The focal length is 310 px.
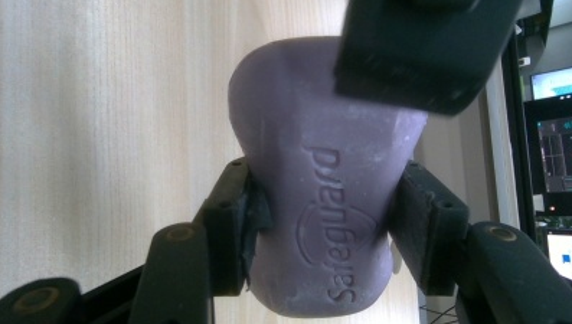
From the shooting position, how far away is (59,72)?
0.14 meters

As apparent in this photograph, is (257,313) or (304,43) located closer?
(304,43)

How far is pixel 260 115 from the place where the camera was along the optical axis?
6.6cm

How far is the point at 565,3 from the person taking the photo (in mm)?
2568

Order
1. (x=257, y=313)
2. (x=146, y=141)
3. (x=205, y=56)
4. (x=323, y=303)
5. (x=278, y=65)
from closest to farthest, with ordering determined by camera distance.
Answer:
1. (x=278, y=65)
2. (x=323, y=303)
3. (x=146, y=141)
4. (x=205, y=56)
5. (x=257, y=313)

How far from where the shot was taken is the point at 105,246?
5.96 inches

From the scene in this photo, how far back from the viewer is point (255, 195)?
0.255 ft

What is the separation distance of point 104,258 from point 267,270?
0.11 metres

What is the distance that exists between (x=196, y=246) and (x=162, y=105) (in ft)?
0.45

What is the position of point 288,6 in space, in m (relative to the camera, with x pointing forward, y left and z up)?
(0.280, -0.003, 0.140)

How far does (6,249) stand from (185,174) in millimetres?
85

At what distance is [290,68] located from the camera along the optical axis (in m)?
0.06

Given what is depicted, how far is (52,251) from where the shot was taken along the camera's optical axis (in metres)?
0.13

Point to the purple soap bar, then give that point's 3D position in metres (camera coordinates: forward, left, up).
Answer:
(320, 202), at (0.073, -0.008, -0.009)

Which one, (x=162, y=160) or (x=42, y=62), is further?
(x=162, y=160)

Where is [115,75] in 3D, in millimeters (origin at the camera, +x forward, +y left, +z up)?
(157, 85, 43)

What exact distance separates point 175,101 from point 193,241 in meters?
0.14

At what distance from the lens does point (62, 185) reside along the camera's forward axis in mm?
138
